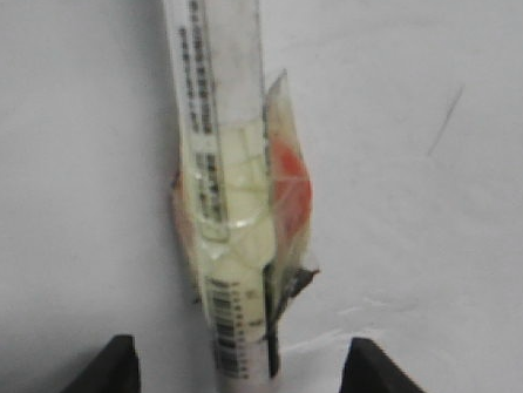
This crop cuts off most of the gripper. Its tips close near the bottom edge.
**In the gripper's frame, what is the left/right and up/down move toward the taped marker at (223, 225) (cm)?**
Left: 0.2 centimeters, then up: 3.9 centimeters

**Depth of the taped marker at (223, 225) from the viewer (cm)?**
Approximately 8.7 centimeters

